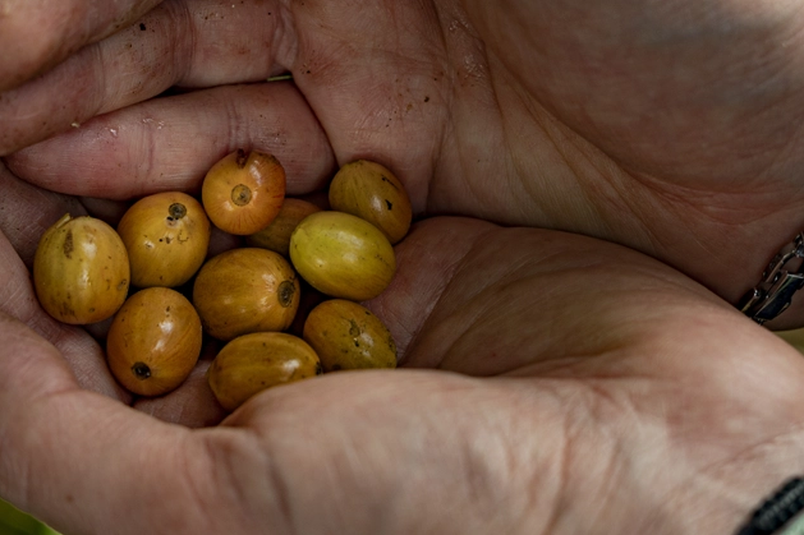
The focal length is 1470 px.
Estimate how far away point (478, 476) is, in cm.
18.3
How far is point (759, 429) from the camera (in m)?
0.19
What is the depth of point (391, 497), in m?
0.18
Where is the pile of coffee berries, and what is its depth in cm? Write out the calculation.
Position in the image: (234, 278)
Edge pixels: (40, 301), (394, 259)
Apparent size = √((394 - 40)² + (301 - 259)²) = 356 px
True size ≈ 5.7 cm
Depth = focal length · true size / apparent size = 1470 · 5.7 / 356 = 23.5 cm
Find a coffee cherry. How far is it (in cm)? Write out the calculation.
Position in the image: (260, 365)
Edge pixels: (207, 382), (313, 350)
Apparent size = √((313 - 207)² + (382 - 350)²) = 111 px
True size ≈ 1.7 cm
Depth = focal length · true size / apparent size = 1470 · 1.7 / 111 = 22.5 cm
